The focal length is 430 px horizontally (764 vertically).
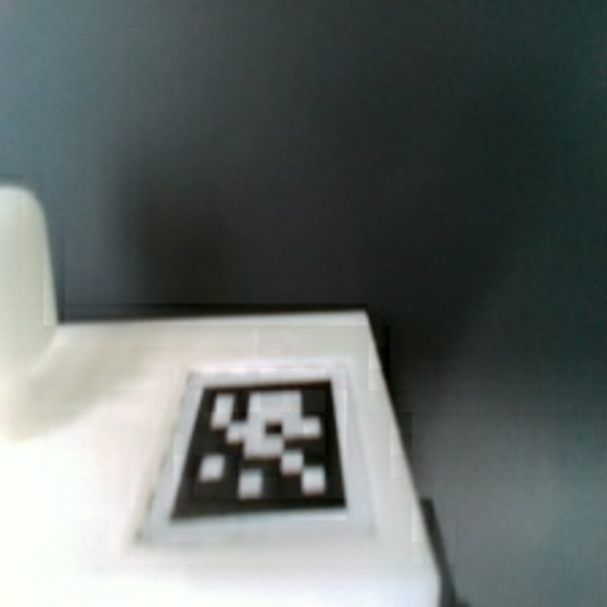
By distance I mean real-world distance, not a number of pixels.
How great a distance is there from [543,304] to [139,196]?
78 millimetres

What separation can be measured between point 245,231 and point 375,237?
0.97 inches

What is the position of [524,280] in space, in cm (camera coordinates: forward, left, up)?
(8.2, -4.1, 0.2)

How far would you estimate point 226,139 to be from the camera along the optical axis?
0.257ft

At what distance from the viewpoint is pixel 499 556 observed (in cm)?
9.2

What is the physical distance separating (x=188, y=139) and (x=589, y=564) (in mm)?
97

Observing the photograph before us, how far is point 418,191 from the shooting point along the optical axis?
7.9cm

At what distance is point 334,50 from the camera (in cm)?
7.5

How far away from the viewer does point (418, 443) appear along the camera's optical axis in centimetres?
8.8

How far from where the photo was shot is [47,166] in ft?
0.260

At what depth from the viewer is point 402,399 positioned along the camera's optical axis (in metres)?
0.086

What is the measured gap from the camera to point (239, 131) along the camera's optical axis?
78 millimetres

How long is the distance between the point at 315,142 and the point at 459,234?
0.029 metres

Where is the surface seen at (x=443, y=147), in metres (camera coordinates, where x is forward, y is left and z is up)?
(0.078, -0.025, 0.015)

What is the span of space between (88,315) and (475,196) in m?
0.075

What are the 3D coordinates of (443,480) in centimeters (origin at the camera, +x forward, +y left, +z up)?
(8.9, -2.8, -2.1)

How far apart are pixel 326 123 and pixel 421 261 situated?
2.3cm

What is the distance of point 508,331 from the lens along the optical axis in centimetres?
8.4
